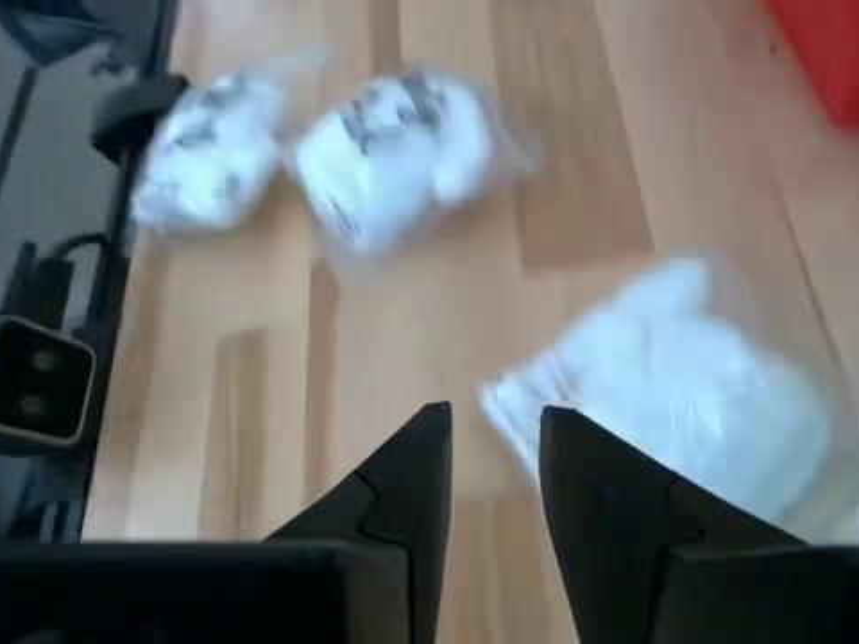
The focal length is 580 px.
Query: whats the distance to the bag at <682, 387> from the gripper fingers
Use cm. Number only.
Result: 7.0
